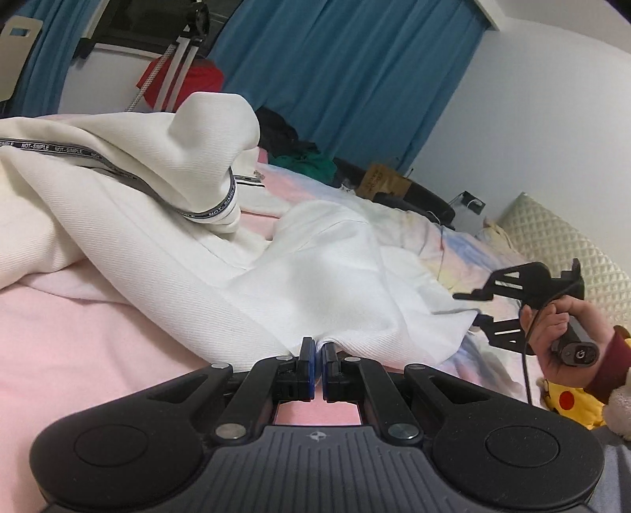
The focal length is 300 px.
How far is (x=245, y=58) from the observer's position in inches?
47.18

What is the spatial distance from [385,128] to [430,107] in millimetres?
505

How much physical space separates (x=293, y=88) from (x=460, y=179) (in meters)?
1.350

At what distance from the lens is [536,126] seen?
1.439m

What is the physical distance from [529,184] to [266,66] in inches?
69.97

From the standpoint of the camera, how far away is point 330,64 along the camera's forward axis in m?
1.445

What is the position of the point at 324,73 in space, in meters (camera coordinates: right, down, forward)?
(0.032, -1.194, 1.466)

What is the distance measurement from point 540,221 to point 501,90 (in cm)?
114.5

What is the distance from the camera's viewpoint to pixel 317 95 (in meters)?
1.540

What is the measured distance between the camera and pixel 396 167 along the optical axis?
2.187 metres

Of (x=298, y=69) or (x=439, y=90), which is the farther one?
(x=439, y=90)

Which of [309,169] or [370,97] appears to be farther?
[370,97]

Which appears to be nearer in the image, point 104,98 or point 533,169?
point 104,98

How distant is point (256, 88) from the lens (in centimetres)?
135.7

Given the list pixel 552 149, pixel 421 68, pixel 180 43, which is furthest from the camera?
pixel 421 68

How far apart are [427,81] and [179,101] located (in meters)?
1.798

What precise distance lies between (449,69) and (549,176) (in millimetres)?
1191

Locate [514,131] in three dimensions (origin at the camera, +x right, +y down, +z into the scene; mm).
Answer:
(1404, -1018, 1588)

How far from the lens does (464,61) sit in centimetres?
180.4

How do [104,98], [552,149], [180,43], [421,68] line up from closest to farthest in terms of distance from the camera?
[180,43]
[104,98]
[552,149]
[421,68]

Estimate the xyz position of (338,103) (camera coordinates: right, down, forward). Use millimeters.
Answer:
(126, -1068, 1635)

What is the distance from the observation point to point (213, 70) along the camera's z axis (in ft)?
3.345

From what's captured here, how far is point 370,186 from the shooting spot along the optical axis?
1.791 metres
